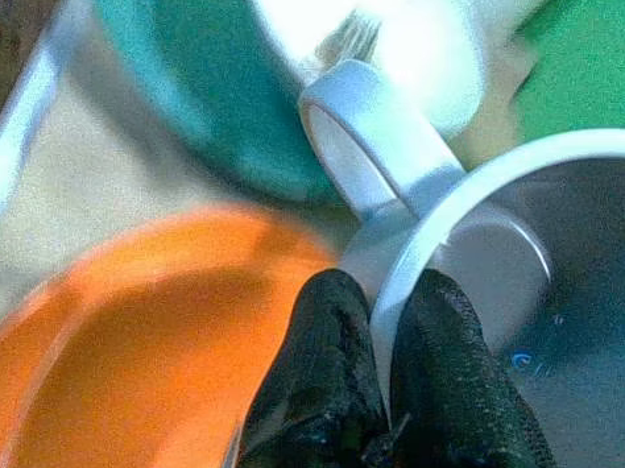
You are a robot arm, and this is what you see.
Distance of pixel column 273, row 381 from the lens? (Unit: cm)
6.7

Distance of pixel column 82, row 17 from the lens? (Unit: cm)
27.9

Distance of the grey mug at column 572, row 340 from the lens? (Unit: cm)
13.9

